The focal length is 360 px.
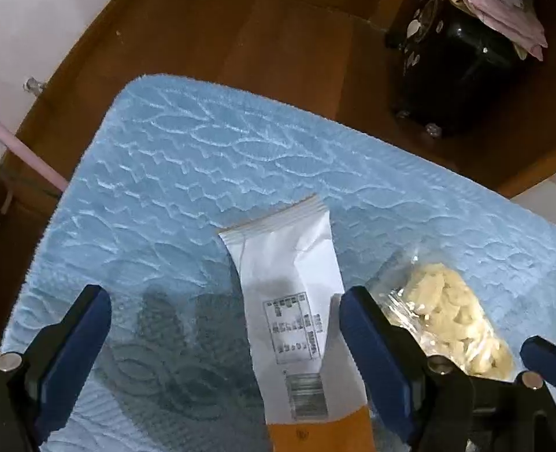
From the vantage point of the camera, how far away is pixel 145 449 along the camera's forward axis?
0.129 metres

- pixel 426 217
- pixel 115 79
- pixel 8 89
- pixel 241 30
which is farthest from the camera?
pixel 241 30

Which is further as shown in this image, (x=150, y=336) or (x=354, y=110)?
(x=354, y=110)

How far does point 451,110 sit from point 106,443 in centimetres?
102.8

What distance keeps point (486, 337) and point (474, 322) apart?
0.011 m

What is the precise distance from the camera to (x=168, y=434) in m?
0.133

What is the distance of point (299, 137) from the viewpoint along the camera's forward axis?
0.589 feet

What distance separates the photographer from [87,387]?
0.432 feet

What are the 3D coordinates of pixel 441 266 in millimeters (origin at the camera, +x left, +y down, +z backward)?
(-74, 19, -147)

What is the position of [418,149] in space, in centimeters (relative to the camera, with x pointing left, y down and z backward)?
(-43.6, -22.1, -101.3)

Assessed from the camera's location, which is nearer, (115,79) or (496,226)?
(496,226)

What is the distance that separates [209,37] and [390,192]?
1036 mm

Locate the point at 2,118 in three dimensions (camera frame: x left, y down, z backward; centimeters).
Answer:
(67.9, -26.1, -66.1)

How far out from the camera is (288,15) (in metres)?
1.074

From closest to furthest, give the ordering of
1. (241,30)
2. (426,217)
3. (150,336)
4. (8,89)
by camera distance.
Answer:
(150,336) < (426,217) < (8,89) < (241,30)

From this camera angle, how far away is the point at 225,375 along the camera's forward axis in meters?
0.145

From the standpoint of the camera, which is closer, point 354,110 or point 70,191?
point 70,191

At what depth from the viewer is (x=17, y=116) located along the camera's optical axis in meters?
0.721

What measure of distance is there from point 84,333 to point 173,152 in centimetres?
10.5

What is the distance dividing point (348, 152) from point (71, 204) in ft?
0.469

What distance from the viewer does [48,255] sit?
0.143 meters

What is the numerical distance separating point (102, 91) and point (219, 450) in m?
1.017

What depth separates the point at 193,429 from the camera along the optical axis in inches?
5.35
